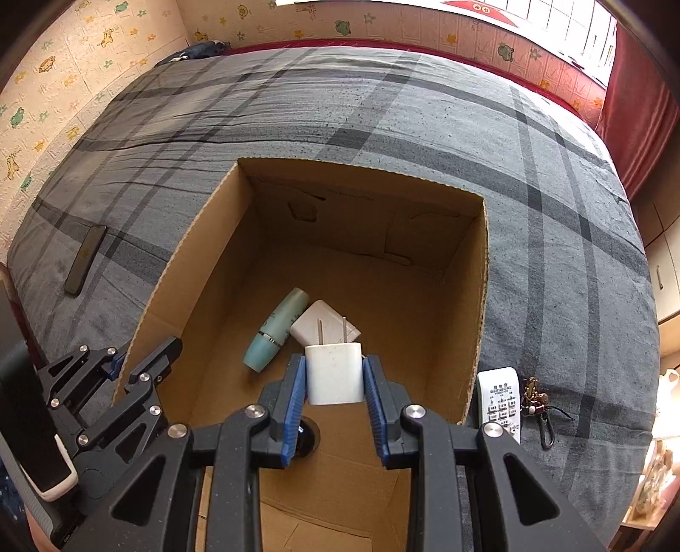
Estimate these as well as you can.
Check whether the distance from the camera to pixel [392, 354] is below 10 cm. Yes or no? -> No.
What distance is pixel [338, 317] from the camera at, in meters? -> 0.227 m.
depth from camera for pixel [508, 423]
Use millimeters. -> 184 mm.
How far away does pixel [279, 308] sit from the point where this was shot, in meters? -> 0.239 m.
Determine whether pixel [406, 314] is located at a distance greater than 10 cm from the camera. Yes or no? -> Yes.
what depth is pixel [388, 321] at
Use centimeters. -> 24.9 cm.
